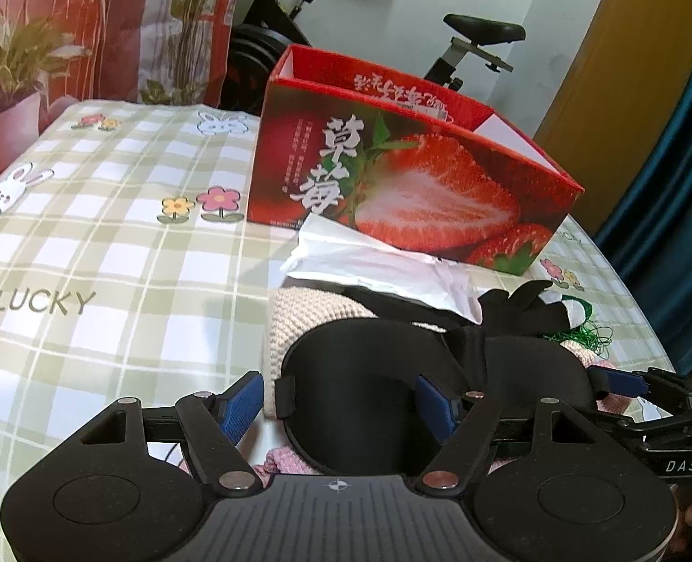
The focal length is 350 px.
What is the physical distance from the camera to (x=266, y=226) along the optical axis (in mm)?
298

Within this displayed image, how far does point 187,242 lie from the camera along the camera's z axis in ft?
0.85

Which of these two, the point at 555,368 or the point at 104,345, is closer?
the point at 104,345

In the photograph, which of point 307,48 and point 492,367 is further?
point 307,48

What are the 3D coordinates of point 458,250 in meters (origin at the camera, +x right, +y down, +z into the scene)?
(0.113, -0.031, 0.336)

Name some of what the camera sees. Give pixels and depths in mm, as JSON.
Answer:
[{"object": "box", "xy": [405, 178], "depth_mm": 274}]

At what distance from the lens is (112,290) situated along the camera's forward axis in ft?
0.68

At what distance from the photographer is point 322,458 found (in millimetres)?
140

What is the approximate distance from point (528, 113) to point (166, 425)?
1.14 metres

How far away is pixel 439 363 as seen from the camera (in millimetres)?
179

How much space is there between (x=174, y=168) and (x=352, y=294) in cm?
24.8

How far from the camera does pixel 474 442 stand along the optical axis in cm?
7.3

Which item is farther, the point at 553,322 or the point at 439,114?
the point at 439,114

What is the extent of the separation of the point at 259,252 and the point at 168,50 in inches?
26.59

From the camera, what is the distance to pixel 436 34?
103.1cm

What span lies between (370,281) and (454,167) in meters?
0.12

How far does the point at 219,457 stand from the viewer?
0.07 m

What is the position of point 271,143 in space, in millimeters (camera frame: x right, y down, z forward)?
(-56, -105, 244)
